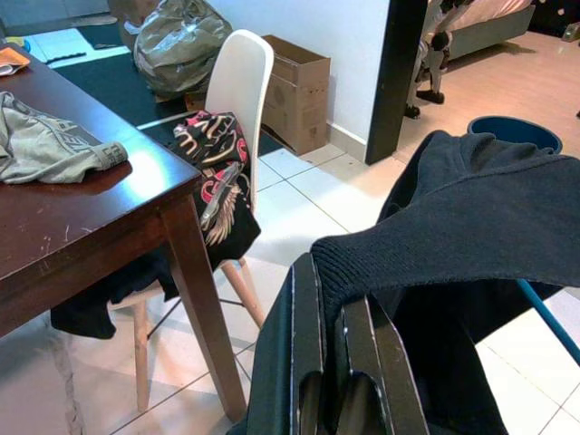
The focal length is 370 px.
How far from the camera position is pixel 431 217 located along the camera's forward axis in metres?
0.108

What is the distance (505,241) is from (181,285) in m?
0.461

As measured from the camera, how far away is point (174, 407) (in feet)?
2.872

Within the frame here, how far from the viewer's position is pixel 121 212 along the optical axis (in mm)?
369

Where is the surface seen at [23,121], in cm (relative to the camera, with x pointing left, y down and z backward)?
(32.3, -11.4, -43.7)

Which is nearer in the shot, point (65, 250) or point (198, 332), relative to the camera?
point (65, 250)

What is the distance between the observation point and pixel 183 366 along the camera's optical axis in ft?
3.095

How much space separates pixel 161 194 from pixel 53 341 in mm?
862

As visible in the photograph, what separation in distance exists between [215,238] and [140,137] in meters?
0.231

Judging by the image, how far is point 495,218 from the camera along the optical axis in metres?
0.115

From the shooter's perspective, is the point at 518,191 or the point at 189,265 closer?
the point at 518,191

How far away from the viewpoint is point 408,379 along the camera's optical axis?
2.59 inches

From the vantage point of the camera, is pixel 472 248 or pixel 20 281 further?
pixel 20 281

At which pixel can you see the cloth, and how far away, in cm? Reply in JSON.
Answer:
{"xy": [453, 217], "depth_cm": 11.0}

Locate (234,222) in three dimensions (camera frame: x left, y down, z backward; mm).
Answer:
(101, 10, -647)

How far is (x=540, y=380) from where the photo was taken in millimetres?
951

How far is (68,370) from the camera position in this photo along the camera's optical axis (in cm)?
93.3

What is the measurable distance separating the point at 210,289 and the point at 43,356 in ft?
2.381
